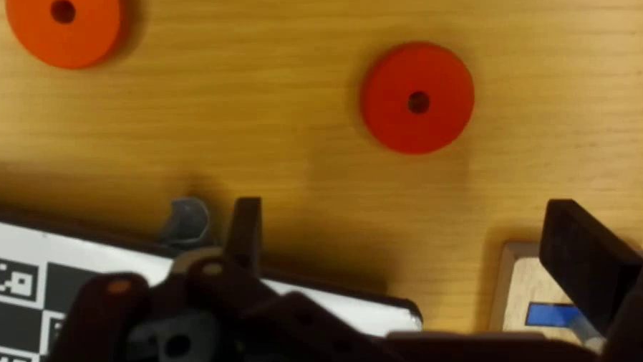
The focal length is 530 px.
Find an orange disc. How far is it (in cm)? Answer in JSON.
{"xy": [65, 0], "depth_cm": 16.3}
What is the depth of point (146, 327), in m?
0.106
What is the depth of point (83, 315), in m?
0.099
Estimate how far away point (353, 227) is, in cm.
19.5
